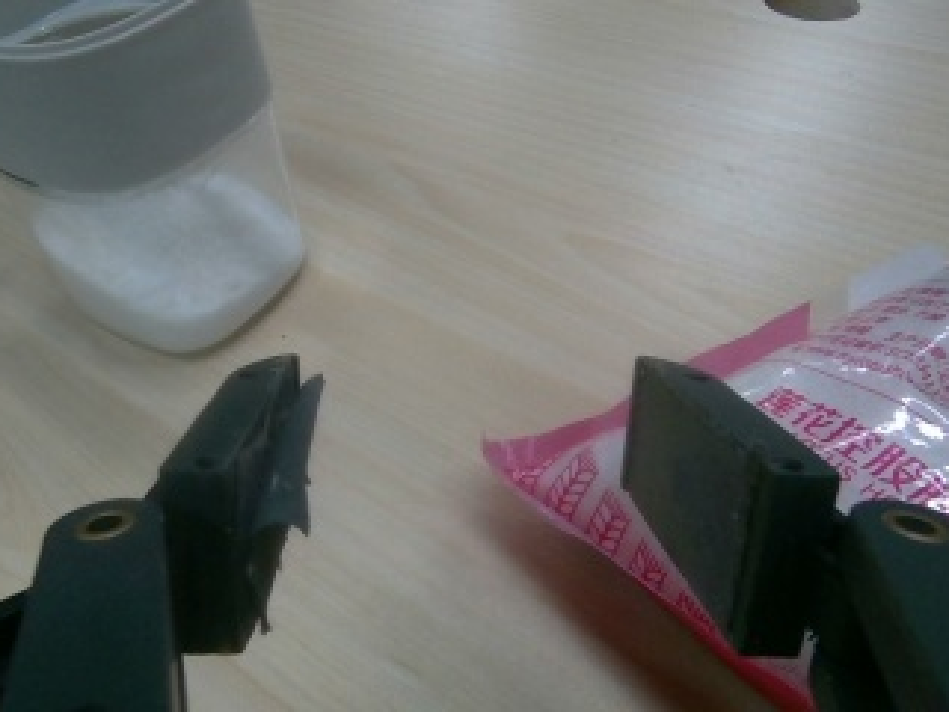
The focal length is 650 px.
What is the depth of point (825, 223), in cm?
24.3
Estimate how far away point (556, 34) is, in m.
0.368
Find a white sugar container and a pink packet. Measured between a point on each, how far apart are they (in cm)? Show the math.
White sugar container: pixel (146, 179), depth: about 16.3 cm
Pink packet: pixel (905, 401), depth: about 12.4 cm
Gap across the image: about 17.2 cm
Depth gap = 16.3 - 12.4 = 3.9 cm
Total distance = sqrt(gap across the image^2 + depth gap^2) = sqrt(17.2^2 + 3.9^2) = 17.6 cm
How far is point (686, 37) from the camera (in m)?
0.355
